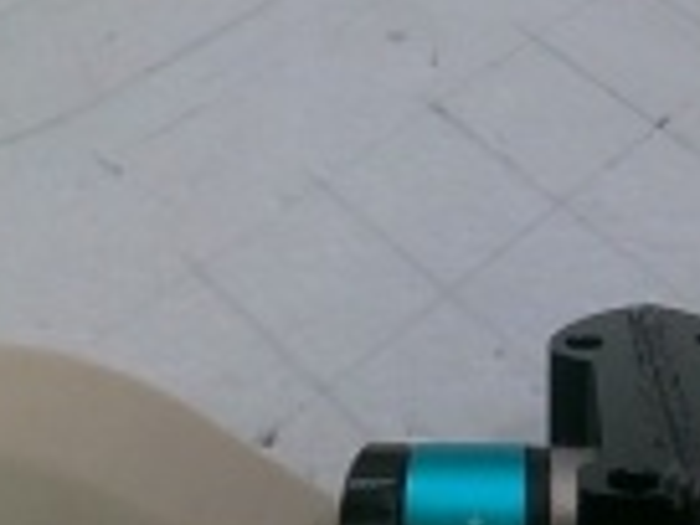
Say which is nearer to the lens: the spot at (38, 270) or the spot at (579, 357).
The spot at (579, 357).
Along the viewing direction, how far away is the spot at (23, 285)?
0.145 m.
the depth at the spot at (301, 337)?
0.135 m.
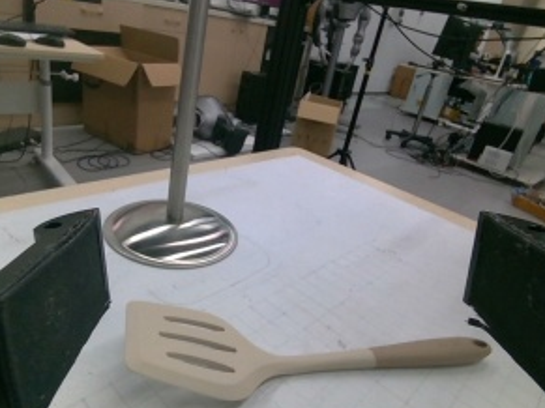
Say which is nearer to the lens: the spot at (160, 197) or the spot at (38, 152).
The spot at (160, 197).
Along the viewing direction, how far away is the spot at (66, 14)?
2.340 m.
the depth at the spot at (510, 182)?
3.357 m.
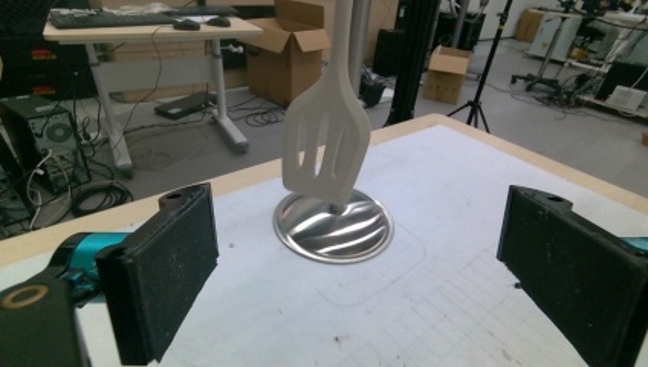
Say which is nearer to the lens: the spot at (156, 156) or the spot at (318, 23).
The spot at (156, 156).
Along the viewing direction, how far away is the spot at (404, 101)?
1.550 m.
the depth at the spot at (174, 22)?
1.377 m.
